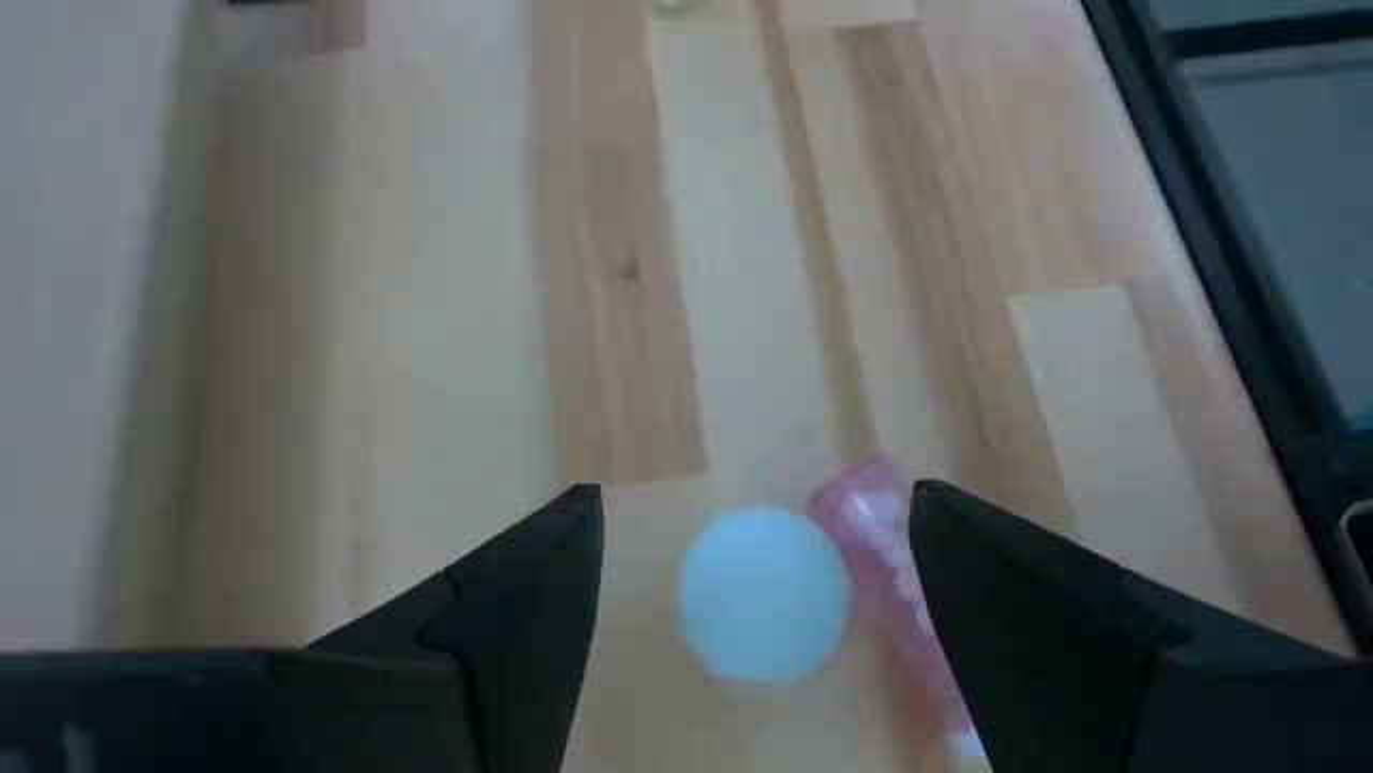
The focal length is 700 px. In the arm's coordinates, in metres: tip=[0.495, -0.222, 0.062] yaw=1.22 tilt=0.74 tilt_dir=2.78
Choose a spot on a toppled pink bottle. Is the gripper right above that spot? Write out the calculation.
Toppled pink bottle: at (861, 505)
Spot straight below the gripper: (757, 514)
Gap right in the picture ≈ 0.029 m
Gap up in the picture ≈ 0.014 m
Picture right, in the arm's axes = (cos(yaw), sin(yaw)) = (cos(1.22), sin(1.22)) = (0.344, 0.939)
Picture up, in the arm's axes = (-sin(yaw), cos(yaw)) = (-0.939, 0.344)
Move = gap right * picture right + gap up * picture up = 0.029 * (0.344, 0.939) + 0.014 * (-0.939, 0.344) = (-0.003, 0.032) m
New position = tip + move = (0.495, -0.222) + (-0.003, 0.032) = (0.492, -0.190) m
Length of the move = sqrt((-0.003)^2 + 0.032^2) = 0.032 m
Lined up (within 0.02 m)? 0.032 >= 0.02, so no
